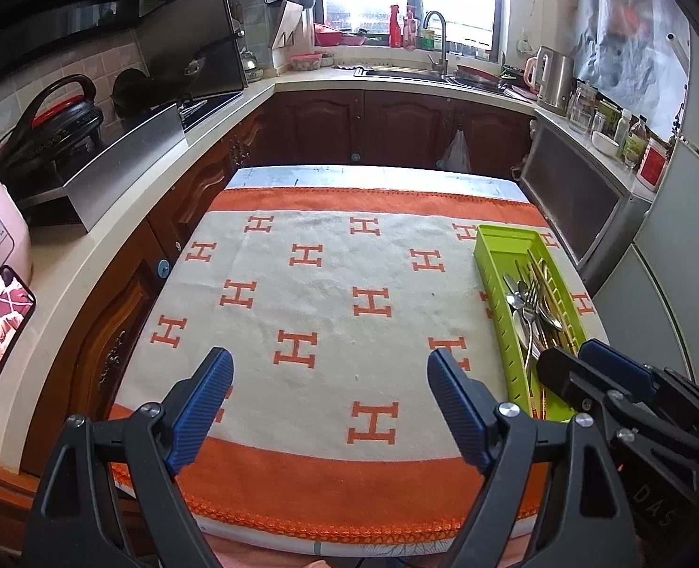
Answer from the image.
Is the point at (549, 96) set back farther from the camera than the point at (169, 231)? yep
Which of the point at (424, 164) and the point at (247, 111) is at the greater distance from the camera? point at (424, 164)
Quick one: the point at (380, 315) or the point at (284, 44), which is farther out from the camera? point at (284, 44)
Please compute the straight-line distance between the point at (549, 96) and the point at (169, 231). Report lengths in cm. 149.1
